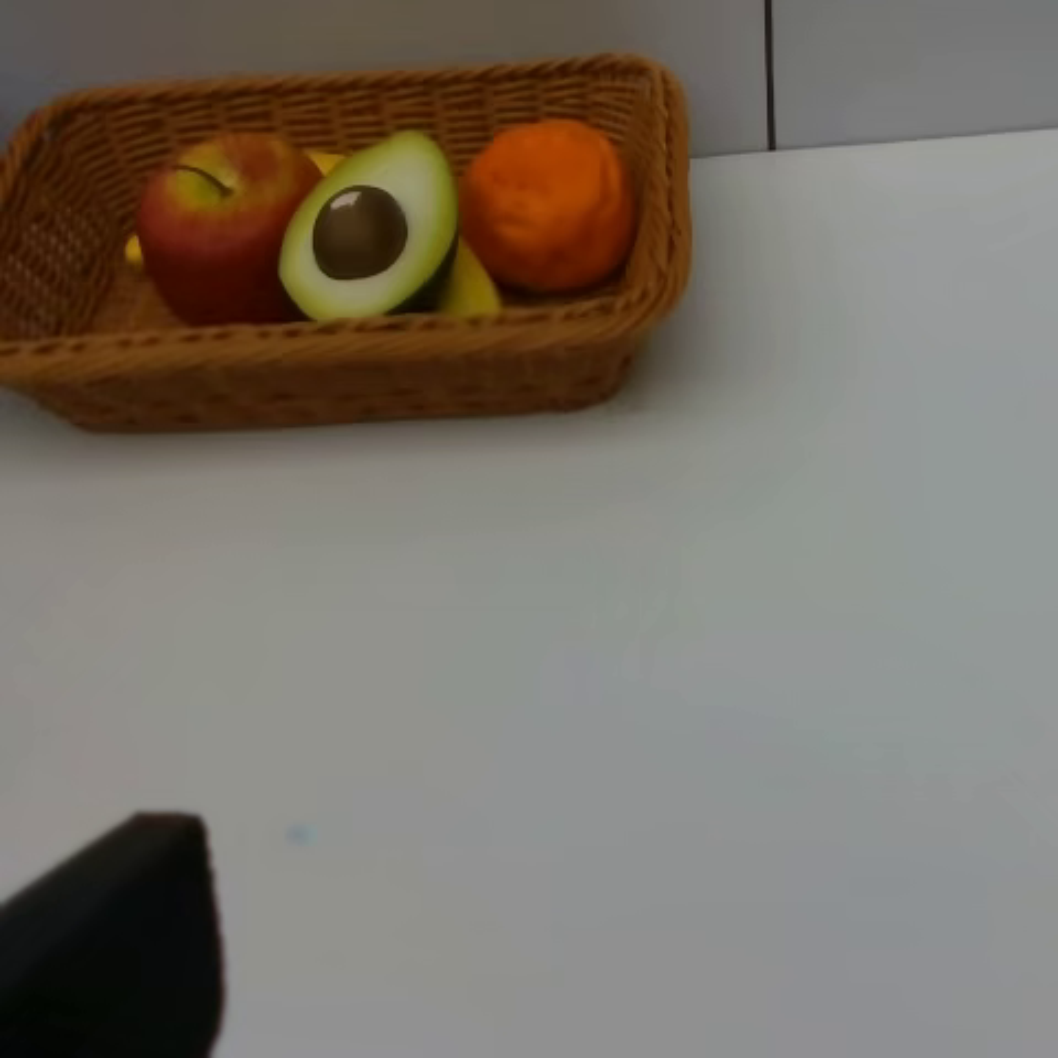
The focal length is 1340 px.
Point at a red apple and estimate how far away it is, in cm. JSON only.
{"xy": [212, 214], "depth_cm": 52.9}
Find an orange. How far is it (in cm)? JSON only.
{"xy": [545, 192], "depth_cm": 55.4}
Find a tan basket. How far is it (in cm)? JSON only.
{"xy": [91, 342], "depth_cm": 49.9}
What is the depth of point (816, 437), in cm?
54.5
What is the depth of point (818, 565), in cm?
49.8
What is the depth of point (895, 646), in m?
0.472
